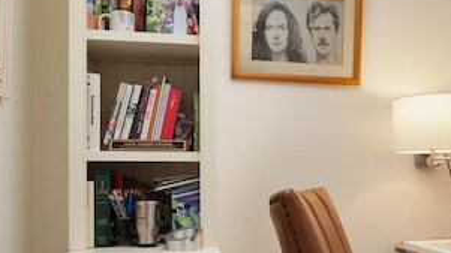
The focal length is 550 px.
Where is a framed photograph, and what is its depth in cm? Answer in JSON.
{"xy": [295, 26], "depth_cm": 176.7}
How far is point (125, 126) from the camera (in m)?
1.46
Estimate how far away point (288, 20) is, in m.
1.76
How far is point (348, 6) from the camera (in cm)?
180.1
